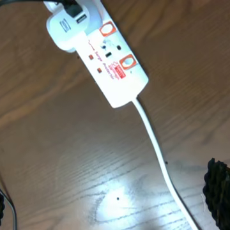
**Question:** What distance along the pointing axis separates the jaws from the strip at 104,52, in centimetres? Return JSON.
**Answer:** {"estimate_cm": 22.6}

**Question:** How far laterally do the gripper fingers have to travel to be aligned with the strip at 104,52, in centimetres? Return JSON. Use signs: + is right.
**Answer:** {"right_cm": 1.0}

